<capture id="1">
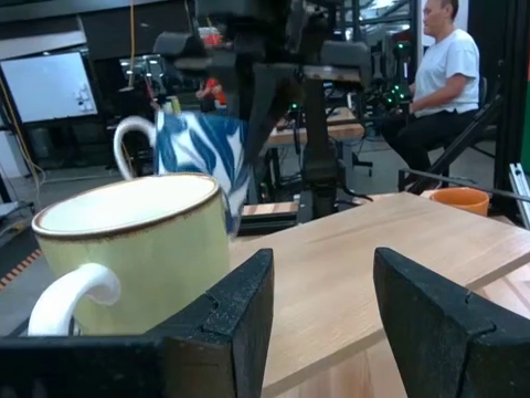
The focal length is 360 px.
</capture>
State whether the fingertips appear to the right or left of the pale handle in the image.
right
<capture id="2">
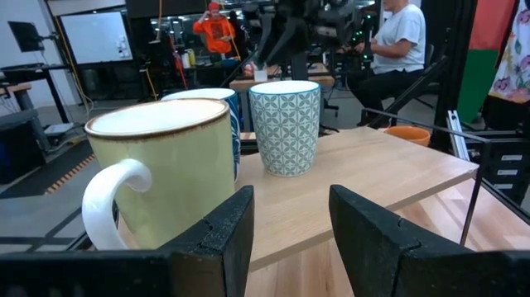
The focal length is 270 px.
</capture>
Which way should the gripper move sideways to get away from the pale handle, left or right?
right
